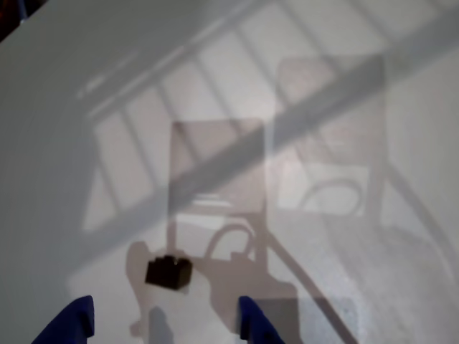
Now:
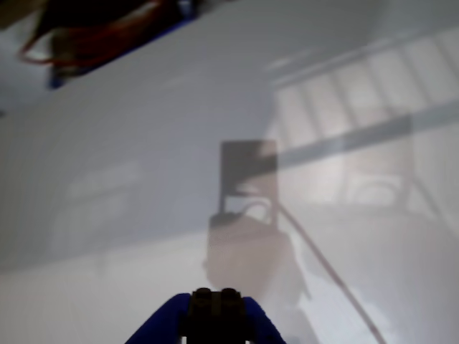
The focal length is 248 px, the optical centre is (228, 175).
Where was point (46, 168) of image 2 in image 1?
out of view
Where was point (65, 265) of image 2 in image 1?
out of view
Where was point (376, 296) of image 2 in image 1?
out of view
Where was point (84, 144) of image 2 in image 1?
out of view
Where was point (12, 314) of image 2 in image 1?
out of view
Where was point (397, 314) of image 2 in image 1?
out of view
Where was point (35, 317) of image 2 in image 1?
out of view
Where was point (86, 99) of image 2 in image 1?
out of view
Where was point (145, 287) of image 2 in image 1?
out of view
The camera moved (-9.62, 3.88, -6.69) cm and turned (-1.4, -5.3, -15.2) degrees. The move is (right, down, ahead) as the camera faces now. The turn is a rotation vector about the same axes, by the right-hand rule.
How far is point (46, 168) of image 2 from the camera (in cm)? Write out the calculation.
Match in image 1: out of view, so can't triangulate
Depth ≈ 34.3 cm
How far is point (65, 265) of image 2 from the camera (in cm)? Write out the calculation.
Match in image 1: out of view, so can't triangulate
Depth ≈ 30.3 cm
